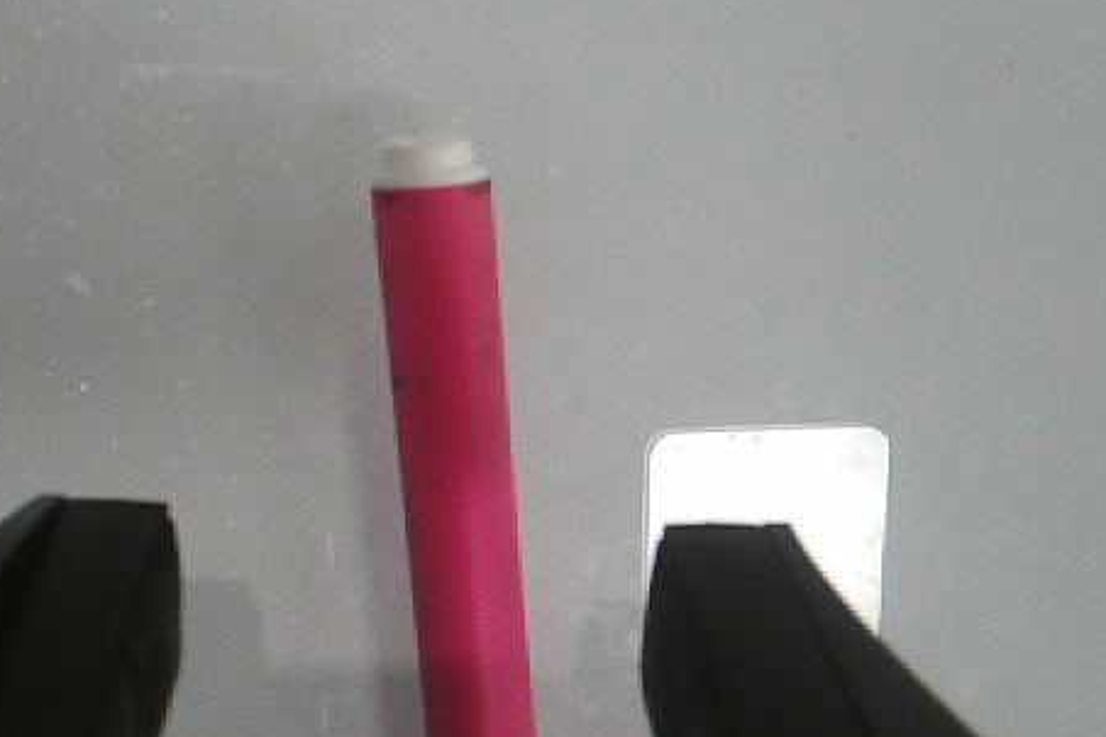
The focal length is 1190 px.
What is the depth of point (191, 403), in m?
0.16
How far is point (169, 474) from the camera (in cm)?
16.5
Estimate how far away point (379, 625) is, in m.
0.17
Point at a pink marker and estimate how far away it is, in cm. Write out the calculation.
Position in the image: (435, 194)
Edges: (411, 555), (518, 544)
Apparent span = sqrt((518 - 411)^2 + (555 - 544)^2) = 108 px
Real span ≈ 1.4 cm
Distance = focal length * real span / apparent span = 1190 * 1.4 / 108 = 15.4 cm
